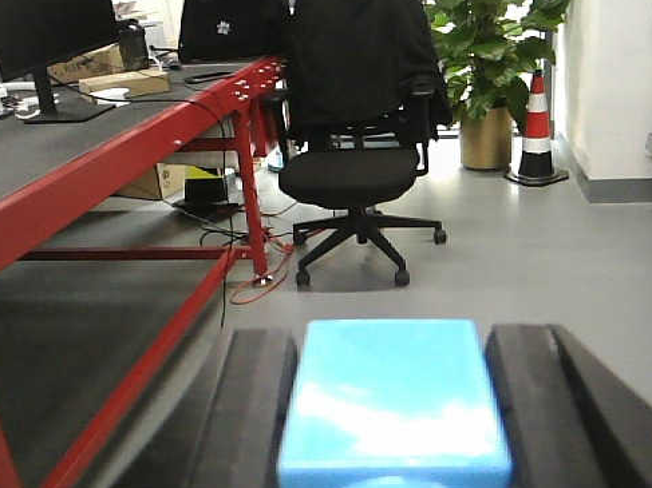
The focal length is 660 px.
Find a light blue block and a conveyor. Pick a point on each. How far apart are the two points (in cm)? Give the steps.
Light blue block: pixel (395, 409), depth ≈ 8.6 cm
Conveyor: pixel (27, 157), depth ≈ 141.7 cm
Gap across the image ≈ 77.2 cm
Depth gap = 141.7 − 8.6 = 133.1 cm
Distance = √(gap across the image² + depth gap²) = √(77.2² + 133.1²) = 153.9 cm
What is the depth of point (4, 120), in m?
1.775
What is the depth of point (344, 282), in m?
2.359
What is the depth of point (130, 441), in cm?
166.4
